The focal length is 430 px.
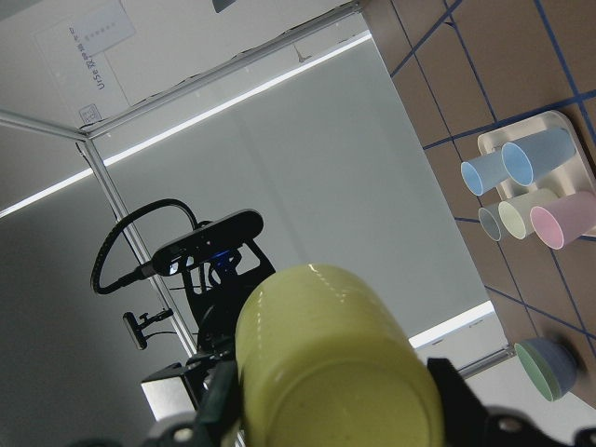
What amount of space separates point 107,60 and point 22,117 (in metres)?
1.552

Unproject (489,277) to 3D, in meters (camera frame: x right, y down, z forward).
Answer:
(0.565, 0.160, 1.292)

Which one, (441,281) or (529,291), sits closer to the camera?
(529,291)

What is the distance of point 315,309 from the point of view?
0.151 metres

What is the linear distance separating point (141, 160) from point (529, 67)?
6.811 ft

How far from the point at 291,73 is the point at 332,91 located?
0.811ft

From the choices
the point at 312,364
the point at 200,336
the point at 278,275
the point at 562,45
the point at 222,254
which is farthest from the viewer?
the point at 562,45

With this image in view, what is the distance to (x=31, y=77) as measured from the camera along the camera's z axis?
7.527 ft

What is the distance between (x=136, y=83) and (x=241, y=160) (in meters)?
0.695

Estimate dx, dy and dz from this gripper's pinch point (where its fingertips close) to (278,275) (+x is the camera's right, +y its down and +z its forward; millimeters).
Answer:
(-21, -34, 35)

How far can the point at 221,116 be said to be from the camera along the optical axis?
2.351m

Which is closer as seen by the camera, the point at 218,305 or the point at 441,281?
the point at 218,305

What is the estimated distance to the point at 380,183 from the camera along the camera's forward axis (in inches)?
95.06

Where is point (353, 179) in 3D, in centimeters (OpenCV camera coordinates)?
(29.7, -24.6, 240.8)

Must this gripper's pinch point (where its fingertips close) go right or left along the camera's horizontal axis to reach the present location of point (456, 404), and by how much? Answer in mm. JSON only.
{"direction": "right", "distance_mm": 36}

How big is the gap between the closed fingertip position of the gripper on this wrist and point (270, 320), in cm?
3.1

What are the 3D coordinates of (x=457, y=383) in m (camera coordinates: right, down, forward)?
(0.049, 0.050, 0.134)

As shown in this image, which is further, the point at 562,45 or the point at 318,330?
the point at 562,45

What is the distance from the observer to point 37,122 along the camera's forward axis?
102.8 centimetres

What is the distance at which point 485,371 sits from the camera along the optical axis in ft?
4.868

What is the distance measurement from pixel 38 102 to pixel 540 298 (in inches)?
98.10

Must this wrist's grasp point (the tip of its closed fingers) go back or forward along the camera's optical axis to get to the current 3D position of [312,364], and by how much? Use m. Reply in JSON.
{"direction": "back", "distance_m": 0.030}

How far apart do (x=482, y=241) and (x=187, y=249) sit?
3.514 ft

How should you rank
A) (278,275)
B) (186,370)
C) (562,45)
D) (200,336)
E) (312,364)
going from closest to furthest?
(312,364) < (278,275) < (186,370) < (200,336) < (562,45)

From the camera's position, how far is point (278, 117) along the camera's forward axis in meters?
2.364

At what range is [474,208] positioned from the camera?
1166 millimetres

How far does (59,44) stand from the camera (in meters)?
2.290
